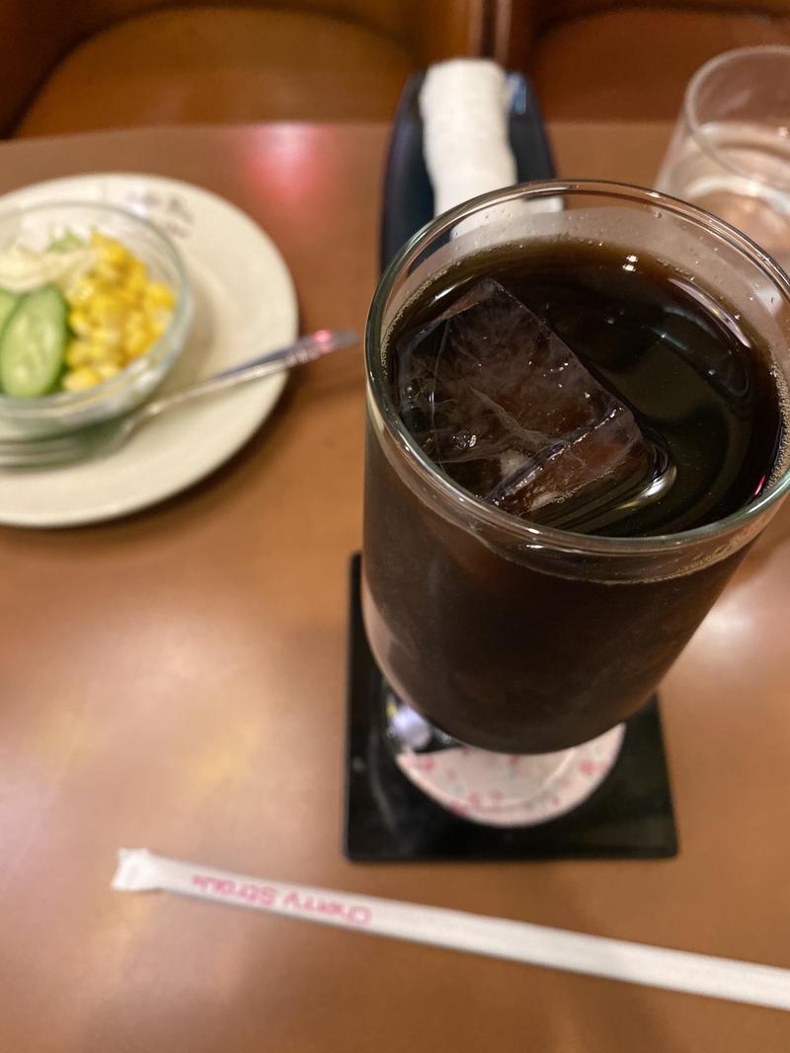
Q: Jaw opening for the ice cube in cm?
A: About 3.2cm
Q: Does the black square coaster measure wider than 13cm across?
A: No
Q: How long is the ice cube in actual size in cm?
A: About 4.8cm
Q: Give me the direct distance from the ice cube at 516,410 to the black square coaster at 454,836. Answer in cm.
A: About 11.7cm
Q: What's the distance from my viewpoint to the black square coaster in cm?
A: About 26.4cm
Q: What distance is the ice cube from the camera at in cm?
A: About 20.0cm
